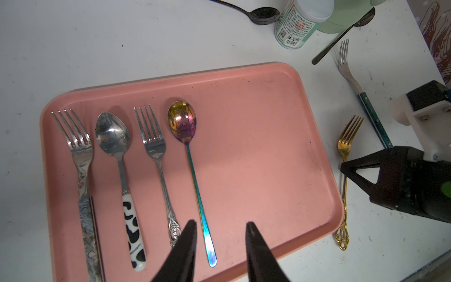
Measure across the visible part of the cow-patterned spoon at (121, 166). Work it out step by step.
True size ≈ 16.2 cm
Edges: (106, 112), (143, 246)
Apparent size = sqrt((143 - 106)^2 + (246 - 112)^2) = 139 px
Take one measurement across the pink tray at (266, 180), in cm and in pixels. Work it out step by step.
True size ≈ 38.9 cm
Edges: (47, 199), (328, 161)
Apparent size = sqrt((328 - 47)^2 + (199 - 161)^2) = 284 px
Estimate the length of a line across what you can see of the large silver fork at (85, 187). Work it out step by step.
True size ≈ 17.2 cm
Edges: (68, 112), (101, 258)
Apparent size = sqrt((101 - 68)^2 + (258 - 112)^2) = 150 px
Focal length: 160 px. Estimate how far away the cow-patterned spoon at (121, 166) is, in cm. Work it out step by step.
Distance = focal length * true size / apparent size = 160 * 16.2 / 139 = 18.6 cm
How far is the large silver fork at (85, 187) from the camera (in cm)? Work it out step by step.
Distance = focal length * true size / apparent size = 160 * 17.2 / 150 = 18.3 cm
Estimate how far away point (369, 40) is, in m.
0.357
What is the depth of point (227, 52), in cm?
27.8
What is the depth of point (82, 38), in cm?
23.4
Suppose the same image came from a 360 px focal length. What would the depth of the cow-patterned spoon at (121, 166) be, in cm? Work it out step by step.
Distance = focal length * true size / apparent size = 360 * 16.2 / 139 = 42.0 cm
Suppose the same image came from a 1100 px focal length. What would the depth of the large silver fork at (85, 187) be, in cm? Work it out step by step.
Distance = focal length * true size / apparent size = 1100 * 17.2 / 150 = 126.1 cm
